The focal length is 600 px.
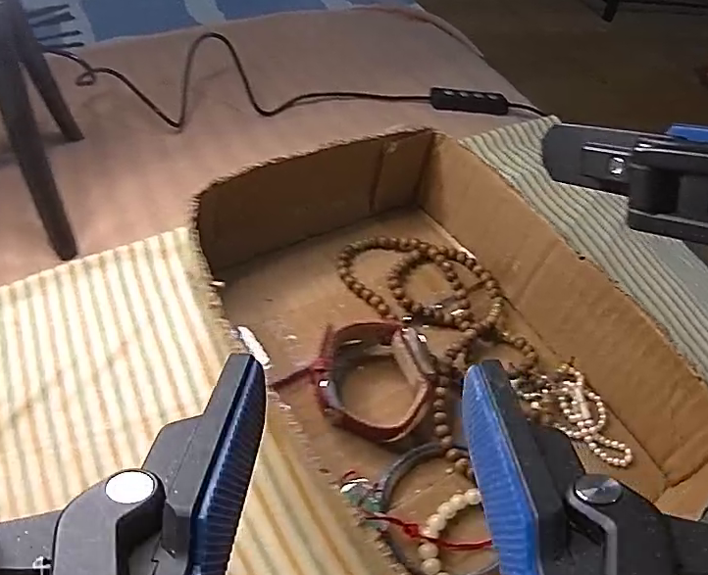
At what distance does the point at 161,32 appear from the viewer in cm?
52.3

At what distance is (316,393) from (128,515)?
0.210 metres

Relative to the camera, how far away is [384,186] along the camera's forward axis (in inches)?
14.35

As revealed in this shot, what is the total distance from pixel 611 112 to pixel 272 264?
1137 millimetres

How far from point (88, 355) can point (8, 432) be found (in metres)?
0.060

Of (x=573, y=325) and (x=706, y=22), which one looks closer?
(x=573, y=325)

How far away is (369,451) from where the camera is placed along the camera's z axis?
28.0 centimetres

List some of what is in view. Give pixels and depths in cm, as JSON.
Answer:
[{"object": "watch", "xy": [379, 397], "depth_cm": 29.8}]

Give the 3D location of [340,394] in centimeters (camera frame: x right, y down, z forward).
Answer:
(-0.7, 5.3, 29.5)

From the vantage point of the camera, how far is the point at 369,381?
303 millimetres

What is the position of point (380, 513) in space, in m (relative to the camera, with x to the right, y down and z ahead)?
(0.012, 0.101, 0.255)

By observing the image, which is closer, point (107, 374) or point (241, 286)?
point (107, 374)

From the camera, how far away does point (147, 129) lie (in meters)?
0.419

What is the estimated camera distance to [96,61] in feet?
1.542

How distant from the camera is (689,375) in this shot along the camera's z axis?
263 millimetres

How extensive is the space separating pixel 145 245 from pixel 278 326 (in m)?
0.098

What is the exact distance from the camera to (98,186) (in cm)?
37.5

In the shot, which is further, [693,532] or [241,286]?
[241,286]
